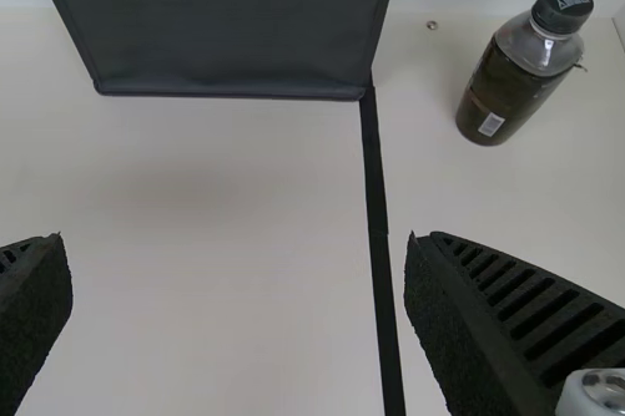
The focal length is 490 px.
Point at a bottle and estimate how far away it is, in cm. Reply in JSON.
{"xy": [534, 51], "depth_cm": 40.1}
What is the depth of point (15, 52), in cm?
56.6
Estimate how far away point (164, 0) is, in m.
0.429
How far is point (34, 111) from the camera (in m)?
0.530
